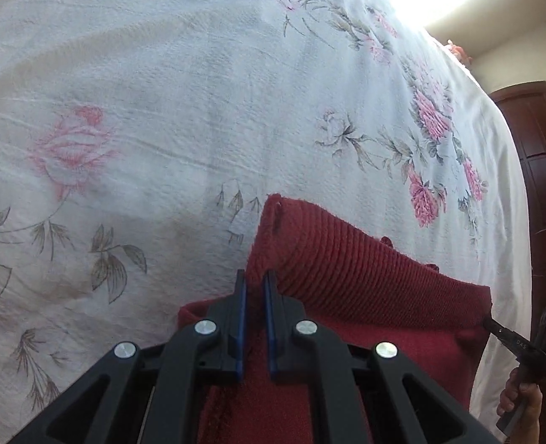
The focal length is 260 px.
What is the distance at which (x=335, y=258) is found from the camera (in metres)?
0.132

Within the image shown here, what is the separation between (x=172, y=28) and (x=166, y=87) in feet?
0.290

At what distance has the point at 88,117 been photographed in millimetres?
143

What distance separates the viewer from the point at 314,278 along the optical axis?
128mm

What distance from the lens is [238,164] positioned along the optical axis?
0.204m

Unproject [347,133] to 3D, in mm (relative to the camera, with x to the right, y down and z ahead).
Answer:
(91, -107, 292)

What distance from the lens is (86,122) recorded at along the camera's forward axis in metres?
0.142

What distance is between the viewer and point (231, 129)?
20.9cm

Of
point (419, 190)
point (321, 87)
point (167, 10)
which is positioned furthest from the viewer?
point (419, 190)

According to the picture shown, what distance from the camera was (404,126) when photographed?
372 mm

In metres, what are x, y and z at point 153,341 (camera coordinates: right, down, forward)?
(-0.072, 0.074, 0.135)

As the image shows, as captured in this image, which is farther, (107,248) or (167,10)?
(167,10)

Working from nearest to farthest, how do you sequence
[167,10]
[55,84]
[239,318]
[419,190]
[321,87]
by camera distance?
[239,318] < [55,84] < [167,10] < [321,87] < [419,190]

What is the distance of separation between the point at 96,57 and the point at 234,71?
0.445ft

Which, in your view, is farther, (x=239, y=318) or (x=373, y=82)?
(x=373, y=82)

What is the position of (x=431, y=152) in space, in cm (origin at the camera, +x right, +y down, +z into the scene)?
(29.6, -12.5, 40.2)

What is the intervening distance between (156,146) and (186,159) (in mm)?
25

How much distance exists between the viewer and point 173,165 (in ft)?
0.575

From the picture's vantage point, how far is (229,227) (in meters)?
0.187

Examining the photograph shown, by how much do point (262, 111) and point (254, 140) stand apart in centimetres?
3.8

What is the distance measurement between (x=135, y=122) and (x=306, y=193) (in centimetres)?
15.8

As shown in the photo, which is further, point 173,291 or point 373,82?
point 373,82

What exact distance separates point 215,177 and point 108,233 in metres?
0.090
